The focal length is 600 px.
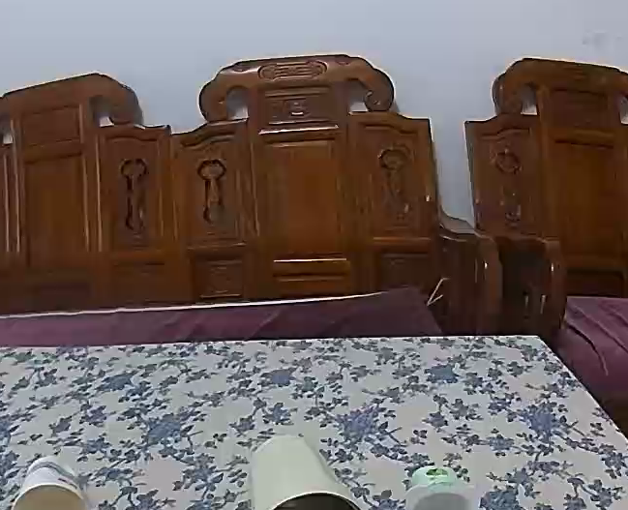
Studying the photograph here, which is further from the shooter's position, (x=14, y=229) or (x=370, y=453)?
(x=14, y=229)

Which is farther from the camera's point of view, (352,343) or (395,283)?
(395,283)

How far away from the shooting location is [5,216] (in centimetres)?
163.3

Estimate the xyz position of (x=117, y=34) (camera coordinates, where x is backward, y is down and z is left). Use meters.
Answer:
(-1.615, -0.672, 0.535)

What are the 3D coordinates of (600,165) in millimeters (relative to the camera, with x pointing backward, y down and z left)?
(-1574, -287, -832)

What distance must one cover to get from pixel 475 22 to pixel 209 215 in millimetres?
952

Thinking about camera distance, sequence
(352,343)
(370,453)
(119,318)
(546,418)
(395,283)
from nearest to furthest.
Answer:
(370,453), (546,418), (352,343), (119,318), (395,283)

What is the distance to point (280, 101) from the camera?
161.3 centimetres

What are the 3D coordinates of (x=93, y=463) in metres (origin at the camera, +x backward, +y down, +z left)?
(-0.595, 0.227, 0.240)

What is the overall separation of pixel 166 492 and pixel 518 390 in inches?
18.90

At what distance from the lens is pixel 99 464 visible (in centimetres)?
59.0

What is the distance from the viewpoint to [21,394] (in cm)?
77.5

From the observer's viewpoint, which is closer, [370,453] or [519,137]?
[370,453]

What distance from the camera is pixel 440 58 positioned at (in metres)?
1.61

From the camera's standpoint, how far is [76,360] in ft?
2.93

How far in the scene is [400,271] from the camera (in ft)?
5.18

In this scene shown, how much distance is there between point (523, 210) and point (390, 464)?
1.17 meters

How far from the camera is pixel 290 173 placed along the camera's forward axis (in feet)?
5.28

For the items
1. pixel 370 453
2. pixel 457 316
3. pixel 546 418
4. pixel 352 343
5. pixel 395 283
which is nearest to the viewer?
pixel 370 453

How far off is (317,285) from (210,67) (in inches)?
26.85

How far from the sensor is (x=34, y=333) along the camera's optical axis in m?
1.39

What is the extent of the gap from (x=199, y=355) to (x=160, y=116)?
978 mm

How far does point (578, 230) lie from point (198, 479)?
1.37 m
